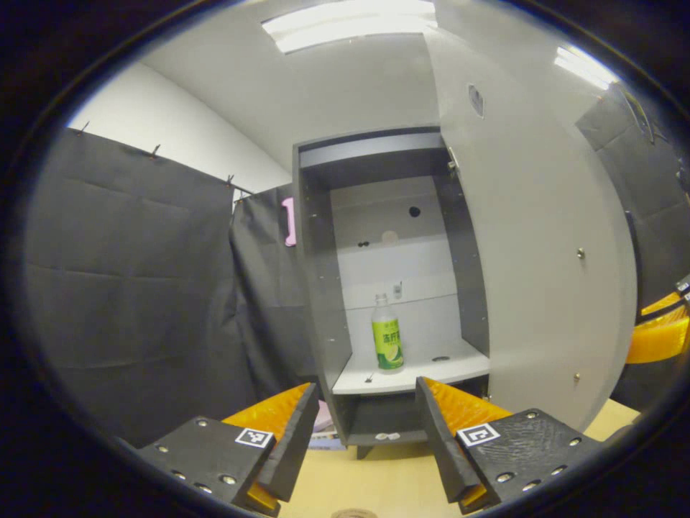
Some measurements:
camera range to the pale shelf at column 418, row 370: 19.5 in
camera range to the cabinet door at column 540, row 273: 9.2 in
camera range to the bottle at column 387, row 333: 20.1 in
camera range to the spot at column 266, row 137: 93.0 in
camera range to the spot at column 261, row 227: 51.3 in
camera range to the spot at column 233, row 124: 76.9 in
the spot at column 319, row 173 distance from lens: 23.7 in
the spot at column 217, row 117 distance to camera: 66.7 in
